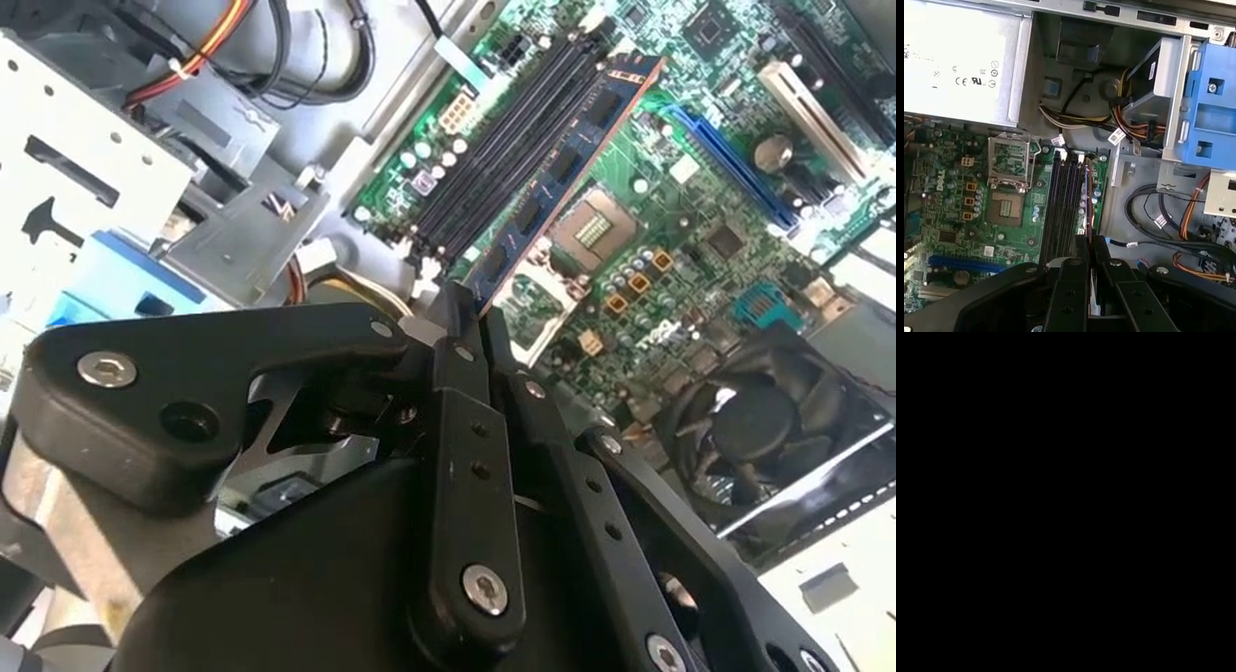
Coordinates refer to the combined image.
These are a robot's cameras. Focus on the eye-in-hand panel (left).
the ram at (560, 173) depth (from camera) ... 0.15 m
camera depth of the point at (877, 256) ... 0.32 m
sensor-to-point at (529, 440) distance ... 0.10 m
